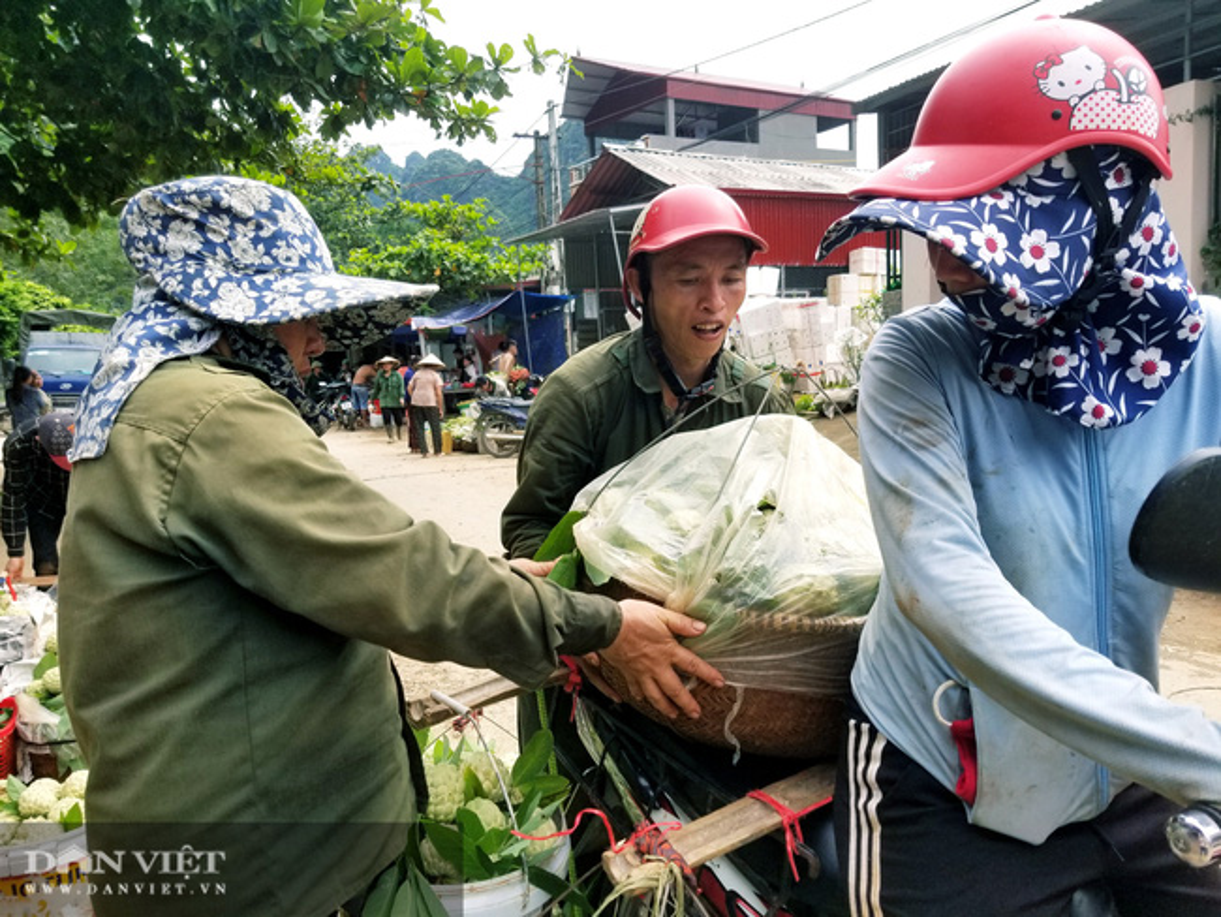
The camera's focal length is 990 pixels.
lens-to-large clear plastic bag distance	122 centimetres.
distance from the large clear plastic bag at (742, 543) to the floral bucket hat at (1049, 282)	46 centimetres.
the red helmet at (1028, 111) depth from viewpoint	100 centimetres.
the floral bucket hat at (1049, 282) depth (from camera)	99 centimetres.
